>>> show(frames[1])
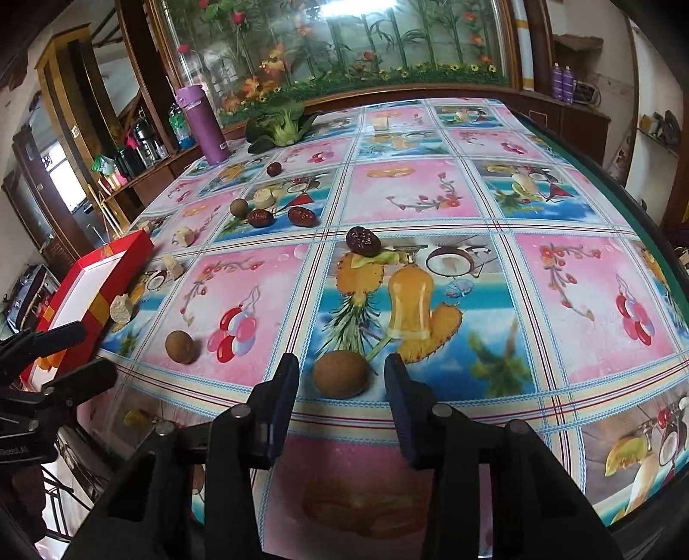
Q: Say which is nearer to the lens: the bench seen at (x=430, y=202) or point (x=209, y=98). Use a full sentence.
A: Between the bench seen at (x=430, y=202) and point (x=209, y=98), the one that comes first in depth is the bench seen at (x=430, y=202).
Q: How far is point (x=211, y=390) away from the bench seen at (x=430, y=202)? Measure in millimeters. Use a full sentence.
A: The direct distance between point (x=211, y=390) and the bench seen at (x=430, y=202) works out to 227 mm.
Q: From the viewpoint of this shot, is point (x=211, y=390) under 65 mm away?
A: Nope
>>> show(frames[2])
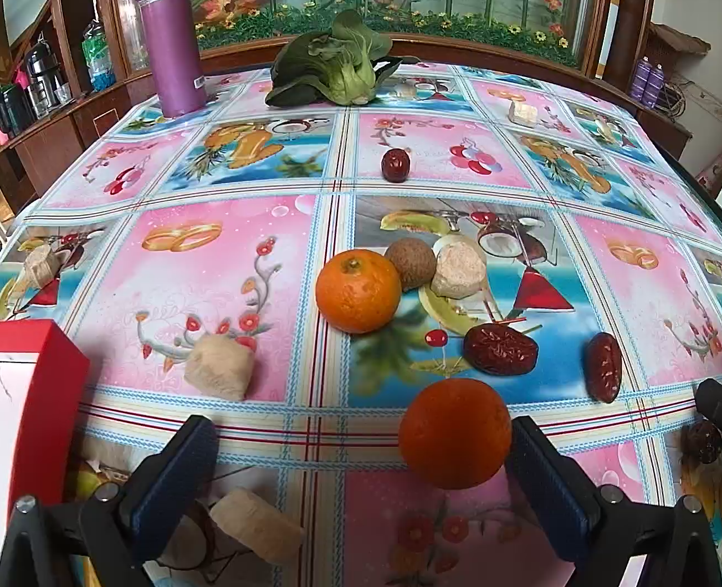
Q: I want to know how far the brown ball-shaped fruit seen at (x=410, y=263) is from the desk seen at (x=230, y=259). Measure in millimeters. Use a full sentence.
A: The brown ball-shaped fruit seen at (x=410, y=263) and the desk seen at (x=230, y=259) are 89 mm apart.
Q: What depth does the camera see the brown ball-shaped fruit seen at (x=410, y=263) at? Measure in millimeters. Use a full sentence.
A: The brown ball-shaped fruit seen at (x=410, y=263) appears at a camera distance of 136 mm.
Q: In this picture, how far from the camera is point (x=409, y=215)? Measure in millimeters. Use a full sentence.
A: From the viewpoint of this photo, point (x=409, y=215) is 182 mm away.
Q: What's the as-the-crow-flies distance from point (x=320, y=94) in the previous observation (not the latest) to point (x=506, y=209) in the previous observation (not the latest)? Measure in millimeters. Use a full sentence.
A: In the real scene, point (x=320, y=94) in the previous observation (not the latest) and point (x=506, y=209) in the previous observation (not the latest) are separated by 1310 mm, point to point.
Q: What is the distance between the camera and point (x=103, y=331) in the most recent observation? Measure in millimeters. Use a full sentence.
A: In camera coordinates, point (x=103, y=331) in the most recent observation has a depth of 132 mm.
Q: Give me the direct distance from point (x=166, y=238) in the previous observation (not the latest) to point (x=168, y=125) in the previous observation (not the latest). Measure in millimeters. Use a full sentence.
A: Going straight from point (x=166, y=238) in the previous observation (not the latest) to point (x=168, y=125) in the previous observation (not the latest) covers 1481 mm.
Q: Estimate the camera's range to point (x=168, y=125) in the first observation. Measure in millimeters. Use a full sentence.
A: In camera coordinates, point (x=168, y=125) in the first observation has a depth of 1125 mm.
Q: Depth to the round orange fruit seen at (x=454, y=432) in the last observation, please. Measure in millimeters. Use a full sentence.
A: From where the picture was taken, the round orange fruit seen at (x=454, y=432) in the last observation is about 82 mm away.
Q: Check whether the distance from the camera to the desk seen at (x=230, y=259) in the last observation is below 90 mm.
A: Nope
